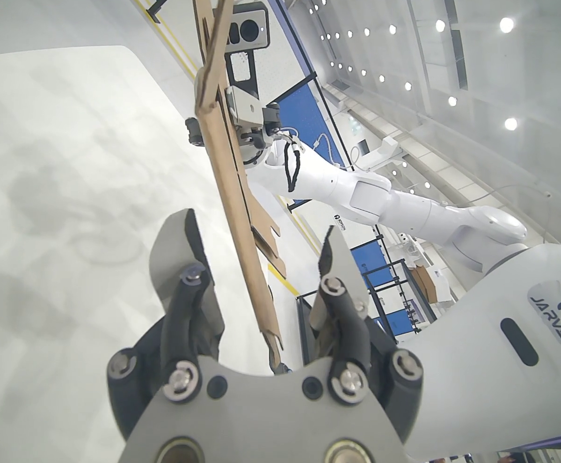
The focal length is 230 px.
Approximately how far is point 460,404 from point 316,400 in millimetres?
455

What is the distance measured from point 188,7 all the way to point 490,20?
4.066m

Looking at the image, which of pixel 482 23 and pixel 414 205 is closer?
pixel 414 205

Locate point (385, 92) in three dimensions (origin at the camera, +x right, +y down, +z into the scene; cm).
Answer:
(277.2, -366.6, 587.1)

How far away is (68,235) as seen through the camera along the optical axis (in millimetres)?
205

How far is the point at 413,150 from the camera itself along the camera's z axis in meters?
5.555

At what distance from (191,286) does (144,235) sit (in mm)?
262

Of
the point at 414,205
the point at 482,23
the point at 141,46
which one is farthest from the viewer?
the point at 482,23

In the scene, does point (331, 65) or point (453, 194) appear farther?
point (331, 65)

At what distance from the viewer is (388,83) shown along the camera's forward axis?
559.9 centimetres

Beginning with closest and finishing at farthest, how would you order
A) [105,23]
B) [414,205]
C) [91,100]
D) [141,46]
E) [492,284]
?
[91,100] → [492,284] → [414,205] → [105,23] → [141,46]

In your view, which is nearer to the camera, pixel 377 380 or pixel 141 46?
pixel 377 380

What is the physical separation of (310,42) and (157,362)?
24.559 feet

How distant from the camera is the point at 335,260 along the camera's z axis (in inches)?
4.14

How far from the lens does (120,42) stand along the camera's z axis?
143.9cm

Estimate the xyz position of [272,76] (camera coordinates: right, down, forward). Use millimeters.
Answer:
(-87, -1757, 2476)

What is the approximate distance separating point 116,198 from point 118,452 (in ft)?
0.877

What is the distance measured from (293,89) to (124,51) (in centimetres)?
253.1

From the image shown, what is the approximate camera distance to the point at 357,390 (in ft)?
0.187

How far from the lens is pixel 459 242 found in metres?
0.505

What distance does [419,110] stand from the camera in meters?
5.238

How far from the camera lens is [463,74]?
150.97 inches

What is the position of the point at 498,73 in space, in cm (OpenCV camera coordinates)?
(336.1, -241.6, 324.0)
